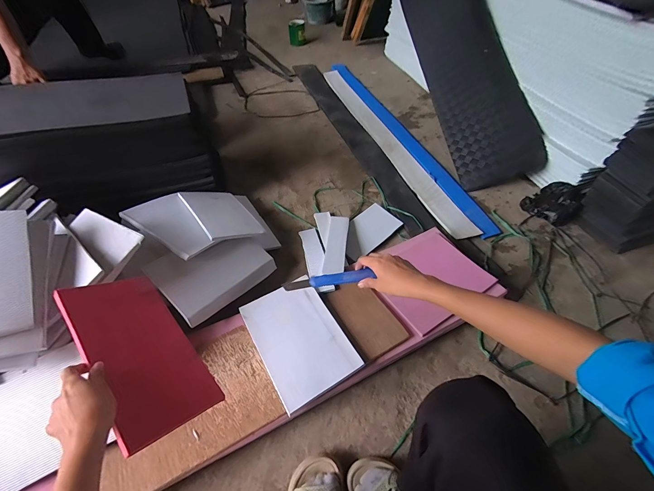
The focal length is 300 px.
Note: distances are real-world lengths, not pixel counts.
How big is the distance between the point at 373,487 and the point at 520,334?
0.405 meters

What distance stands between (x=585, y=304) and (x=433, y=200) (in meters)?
0.517

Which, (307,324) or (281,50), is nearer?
(307,324)

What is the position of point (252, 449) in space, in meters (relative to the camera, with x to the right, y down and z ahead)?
(-0.152, 0.415, 0.619)

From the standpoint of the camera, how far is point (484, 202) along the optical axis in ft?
3.591

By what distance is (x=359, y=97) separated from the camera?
153.2 centimetres

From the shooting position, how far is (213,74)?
5.119 ft

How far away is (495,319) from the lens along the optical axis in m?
0.372

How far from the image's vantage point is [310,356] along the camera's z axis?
66.8 centimetres

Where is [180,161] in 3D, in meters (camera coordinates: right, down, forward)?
(-0.426, -0.243, 0.879)

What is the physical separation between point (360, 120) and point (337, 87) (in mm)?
360

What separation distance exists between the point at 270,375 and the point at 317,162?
86.0cm

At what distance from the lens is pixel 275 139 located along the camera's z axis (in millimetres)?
1407

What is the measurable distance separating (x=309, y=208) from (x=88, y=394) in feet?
2.601

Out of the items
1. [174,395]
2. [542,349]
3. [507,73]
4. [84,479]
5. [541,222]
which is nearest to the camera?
[84,479]

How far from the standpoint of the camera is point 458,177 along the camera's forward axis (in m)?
1.140

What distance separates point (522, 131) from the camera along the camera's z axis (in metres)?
1.160

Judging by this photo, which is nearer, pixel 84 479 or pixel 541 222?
pixel 84 479

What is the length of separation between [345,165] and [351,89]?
2.044ft

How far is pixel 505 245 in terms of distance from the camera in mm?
958

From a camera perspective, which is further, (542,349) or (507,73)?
(507,73)

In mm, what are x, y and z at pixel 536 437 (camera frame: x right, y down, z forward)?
(208, 190, 301)

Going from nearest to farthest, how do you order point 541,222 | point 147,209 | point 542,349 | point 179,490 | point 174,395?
point 542,349 → point 174,395 → point 179,490 → point 147,209 → point 541,222
